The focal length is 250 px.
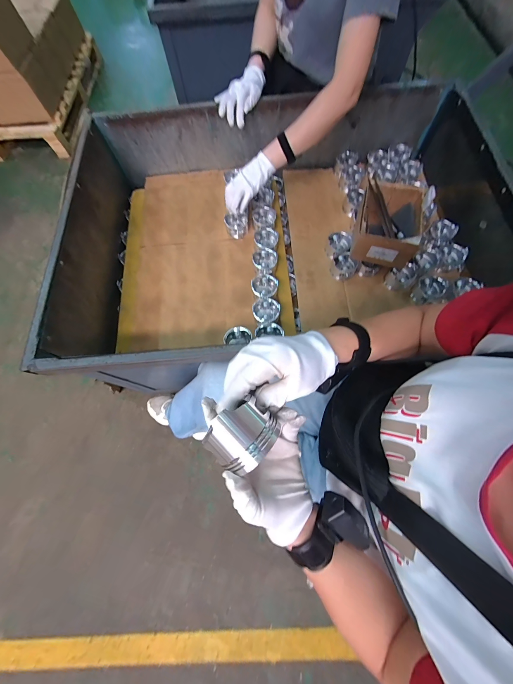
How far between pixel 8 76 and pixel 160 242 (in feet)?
5.345

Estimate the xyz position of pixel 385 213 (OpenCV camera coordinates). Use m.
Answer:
(0.360, -0.359, 0.701)

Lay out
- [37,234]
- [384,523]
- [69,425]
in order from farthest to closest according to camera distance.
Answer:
[37,234] → [69,425] → [384,523]

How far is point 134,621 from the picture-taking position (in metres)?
0.899

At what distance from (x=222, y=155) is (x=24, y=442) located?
4.644 feet

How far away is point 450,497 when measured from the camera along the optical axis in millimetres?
201

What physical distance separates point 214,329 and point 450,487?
599 millimetres

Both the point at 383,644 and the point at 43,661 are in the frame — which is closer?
the point at 383,644

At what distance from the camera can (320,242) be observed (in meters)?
0.785

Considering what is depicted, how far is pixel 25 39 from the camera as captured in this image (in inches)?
55.60

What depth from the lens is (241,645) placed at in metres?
0.848

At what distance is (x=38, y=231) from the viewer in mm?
1513

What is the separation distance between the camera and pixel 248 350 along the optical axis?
27.1cm

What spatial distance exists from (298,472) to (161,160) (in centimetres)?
101.7

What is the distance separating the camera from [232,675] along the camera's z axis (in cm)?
81.9

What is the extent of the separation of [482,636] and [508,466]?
4.11 inches

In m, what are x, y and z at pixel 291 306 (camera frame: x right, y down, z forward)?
(0.104, -0.107, 0.747)

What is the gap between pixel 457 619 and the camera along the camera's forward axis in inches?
6.68

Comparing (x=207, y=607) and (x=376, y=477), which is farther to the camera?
(x=207, y=607)

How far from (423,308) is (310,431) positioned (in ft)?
1.000

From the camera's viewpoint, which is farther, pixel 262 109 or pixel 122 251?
pixel 122 251

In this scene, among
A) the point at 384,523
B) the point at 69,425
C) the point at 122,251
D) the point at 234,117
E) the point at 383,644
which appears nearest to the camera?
the point at 384,523

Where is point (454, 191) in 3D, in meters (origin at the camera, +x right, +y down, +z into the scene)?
(1.041, -0.795, 1.318)
